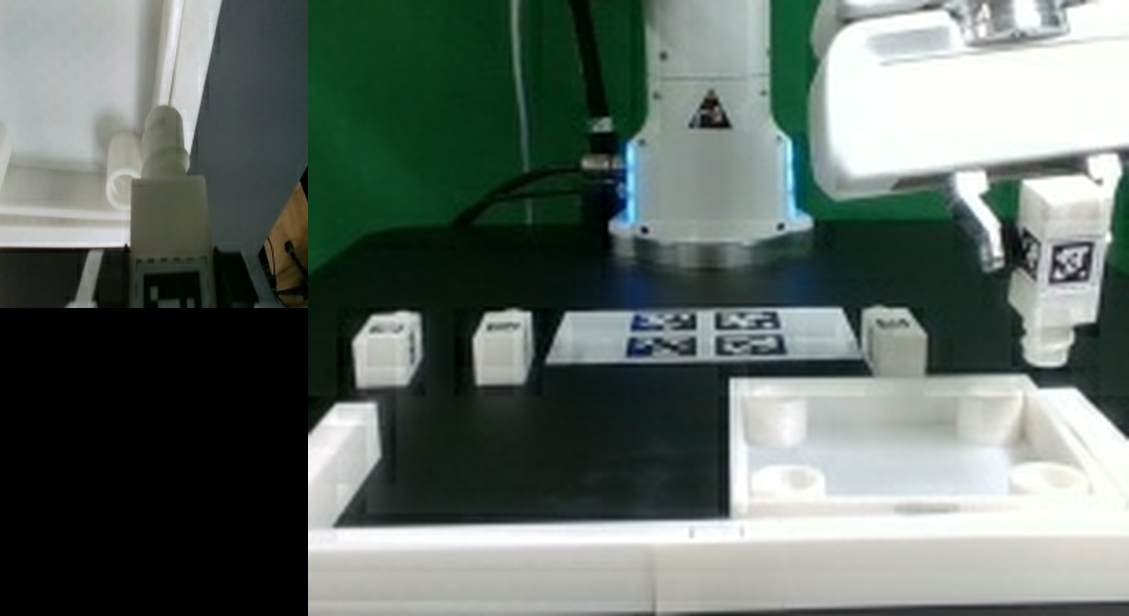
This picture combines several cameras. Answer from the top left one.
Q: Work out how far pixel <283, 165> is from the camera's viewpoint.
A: 233 mm
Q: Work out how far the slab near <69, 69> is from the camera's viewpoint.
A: 162 mm
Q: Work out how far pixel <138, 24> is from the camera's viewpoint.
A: 151 mm
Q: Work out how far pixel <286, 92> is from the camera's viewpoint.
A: 192 mm
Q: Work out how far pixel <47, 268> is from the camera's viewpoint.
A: 268 mm
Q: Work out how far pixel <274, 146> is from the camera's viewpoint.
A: 219 mm
